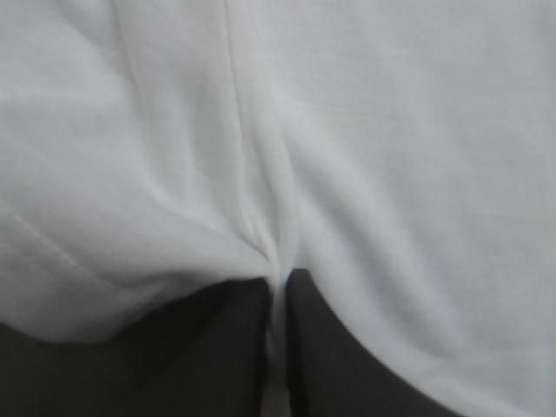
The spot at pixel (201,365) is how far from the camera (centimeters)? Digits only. 7.3
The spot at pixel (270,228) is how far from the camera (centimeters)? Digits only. 11.8
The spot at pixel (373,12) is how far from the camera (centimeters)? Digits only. 12.2
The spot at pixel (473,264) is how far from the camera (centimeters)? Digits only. 13.0
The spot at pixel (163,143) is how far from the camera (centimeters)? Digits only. 11.5
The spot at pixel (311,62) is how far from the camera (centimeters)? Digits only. 12.0
